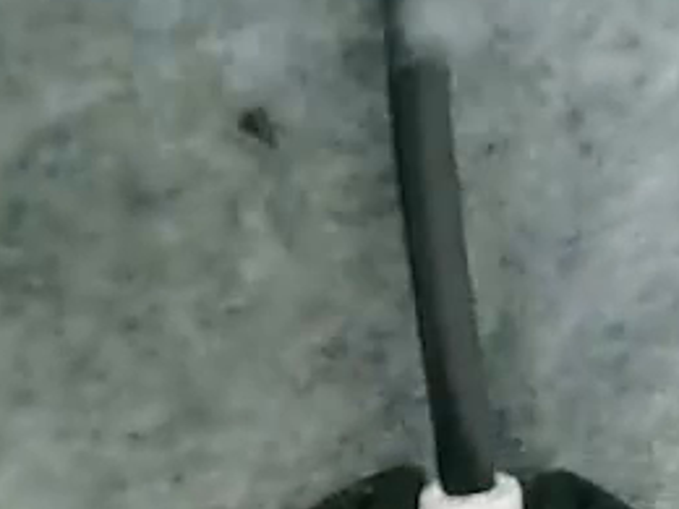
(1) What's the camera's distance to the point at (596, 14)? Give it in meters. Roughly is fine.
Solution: Somewhere near 0.10 m.
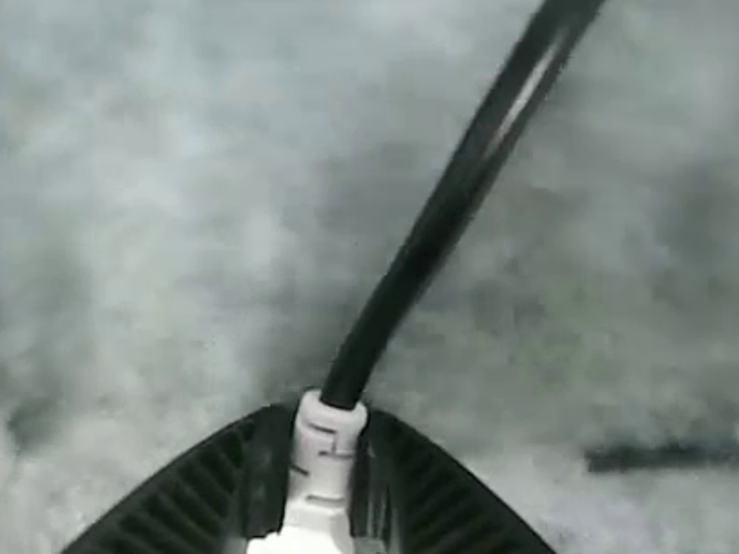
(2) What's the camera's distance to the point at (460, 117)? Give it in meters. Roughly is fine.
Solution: Somewhere near 0.10 m.
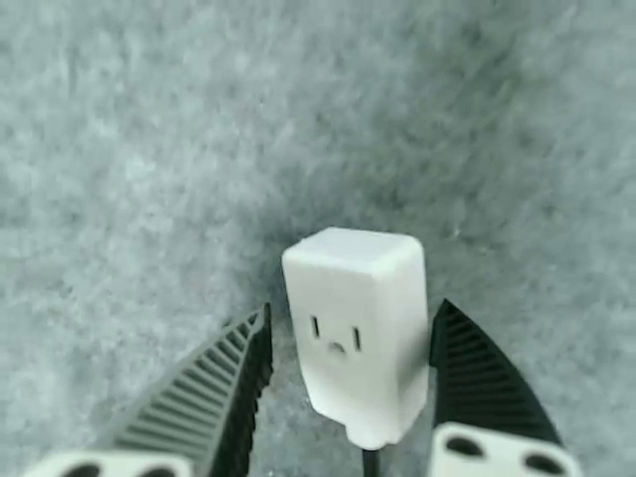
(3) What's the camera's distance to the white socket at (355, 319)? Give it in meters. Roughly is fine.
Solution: Somewhere near 0.10 m.
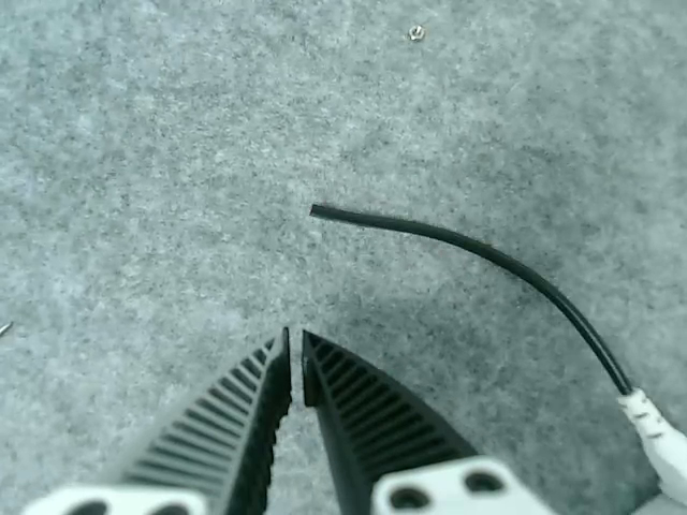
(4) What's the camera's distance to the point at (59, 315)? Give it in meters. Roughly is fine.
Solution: Somewhere near 0.16 m.
